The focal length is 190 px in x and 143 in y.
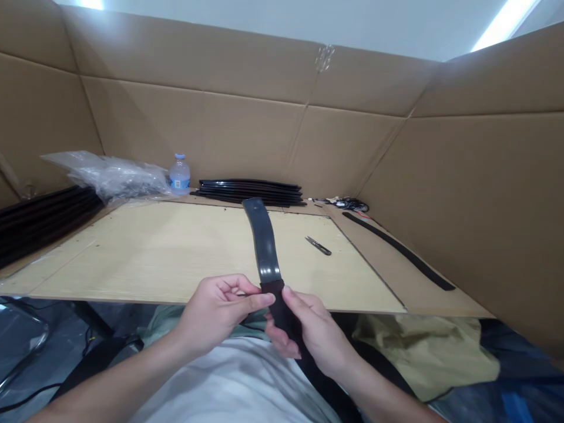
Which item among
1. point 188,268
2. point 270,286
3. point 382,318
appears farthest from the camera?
point 382,318

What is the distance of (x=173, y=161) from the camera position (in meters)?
0.639

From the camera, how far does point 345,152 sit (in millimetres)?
772

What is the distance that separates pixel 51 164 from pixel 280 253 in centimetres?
73.1

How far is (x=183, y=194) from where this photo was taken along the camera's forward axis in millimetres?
656

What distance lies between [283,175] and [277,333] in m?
0.688

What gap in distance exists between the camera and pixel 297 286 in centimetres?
38.3

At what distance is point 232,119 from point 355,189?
63.3 cm

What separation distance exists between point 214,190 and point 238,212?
17.4cm

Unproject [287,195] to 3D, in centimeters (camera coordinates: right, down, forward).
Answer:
(1.7, -8.8, 76.5)

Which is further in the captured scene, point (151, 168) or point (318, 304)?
point (151, 168)

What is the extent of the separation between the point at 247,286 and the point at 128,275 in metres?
0.264

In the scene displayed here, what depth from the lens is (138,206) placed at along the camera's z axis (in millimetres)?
534

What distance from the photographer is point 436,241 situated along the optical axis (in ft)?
2.051

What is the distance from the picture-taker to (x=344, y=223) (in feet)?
2.330

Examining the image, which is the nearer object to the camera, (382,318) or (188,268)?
(188,268)

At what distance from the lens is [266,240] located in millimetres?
226

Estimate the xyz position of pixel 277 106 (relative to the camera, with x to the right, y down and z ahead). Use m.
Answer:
(-0.018, -0.457, 0.614)

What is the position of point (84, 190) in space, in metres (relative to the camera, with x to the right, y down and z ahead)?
(-0.598, -0.084, 0.465)

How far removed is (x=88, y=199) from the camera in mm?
432

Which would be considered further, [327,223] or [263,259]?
[327,223]

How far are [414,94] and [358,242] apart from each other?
2.117 feet

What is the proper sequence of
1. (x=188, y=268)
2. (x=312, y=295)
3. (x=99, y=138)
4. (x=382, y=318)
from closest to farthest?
1. (x=312, y=295)
2. (x=188, y=268)
3. (x=99, y=138)
4. (x=382, y=318)
